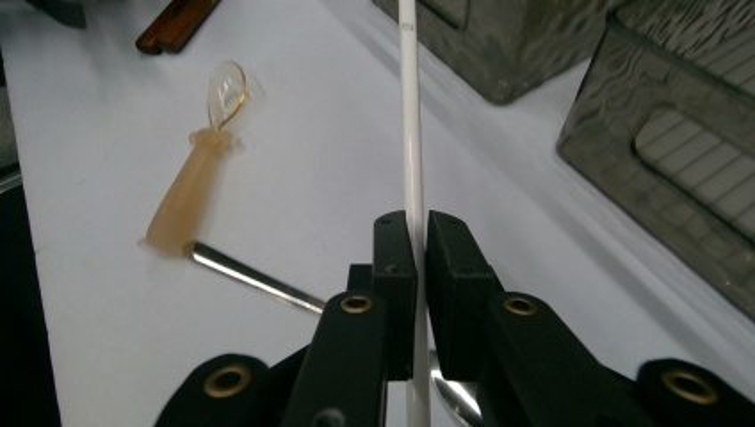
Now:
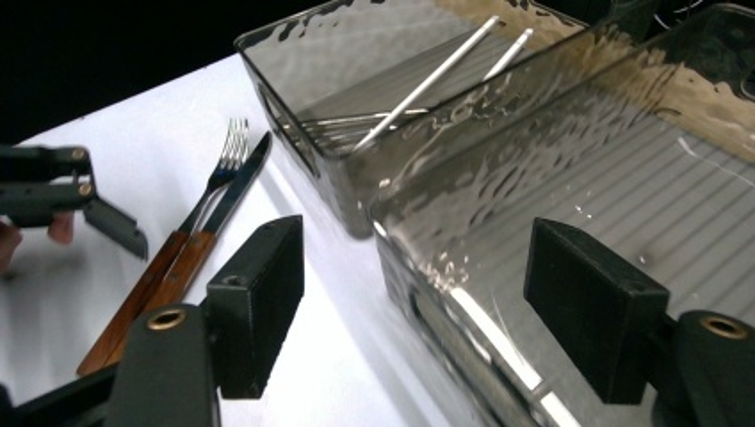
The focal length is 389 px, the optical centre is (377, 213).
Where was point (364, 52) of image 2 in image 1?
out of view
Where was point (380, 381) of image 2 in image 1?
[361, 41]
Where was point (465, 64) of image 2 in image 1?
out of view
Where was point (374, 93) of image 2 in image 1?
out of view
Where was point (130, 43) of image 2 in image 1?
out of view
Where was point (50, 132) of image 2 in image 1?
out of view
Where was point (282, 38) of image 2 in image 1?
out of view
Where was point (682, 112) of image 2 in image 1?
out of view
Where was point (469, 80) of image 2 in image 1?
out of view
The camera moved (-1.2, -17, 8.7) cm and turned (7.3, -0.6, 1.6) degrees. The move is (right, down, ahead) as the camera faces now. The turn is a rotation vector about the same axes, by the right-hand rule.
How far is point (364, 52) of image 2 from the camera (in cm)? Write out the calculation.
Same point in image 1: out of view, so can't triangulate
Depth by eye ≈ 33.6 cm
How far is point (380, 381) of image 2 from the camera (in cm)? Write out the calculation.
Same point in image 1: (361, 41)
Lens distortion: small
With the camera's turn undone = (361, 41) rotated by (-7.3, 0.6, -1.6) degrees = (362, 98)
Disparity in y = 98 - 381 = -283 px
Pixels from centre = 98 - 213 = -115 px
Depth = (focal length · move down - pixels from centre · move ahead) / disparity = (389 · (-17) - (-115) · 8.7) / (-283) = (-6613 - (-1000.5)) / (-283) = -5612.5 / (-283) = 19.8 cm
